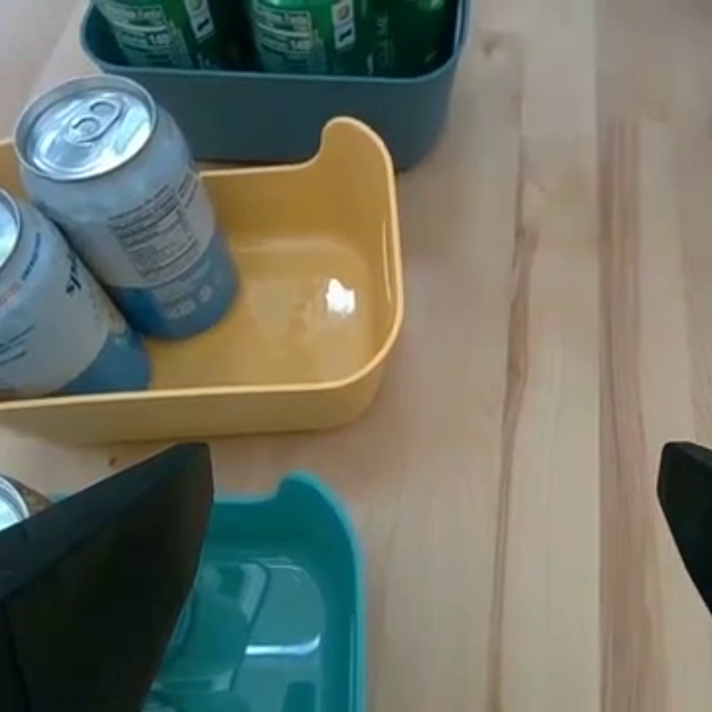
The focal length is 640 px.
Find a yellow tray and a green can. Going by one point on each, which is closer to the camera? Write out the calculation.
Yellow tray: at (307, 208), depth: about 35.0 cm
Green can: at (311, 32), depth: about 30.8 cm
Depths: 30.8 < 35.0
Closer to the camera: green can
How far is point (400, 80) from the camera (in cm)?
32.7
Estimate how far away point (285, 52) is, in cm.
31.8
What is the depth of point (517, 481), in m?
0.307
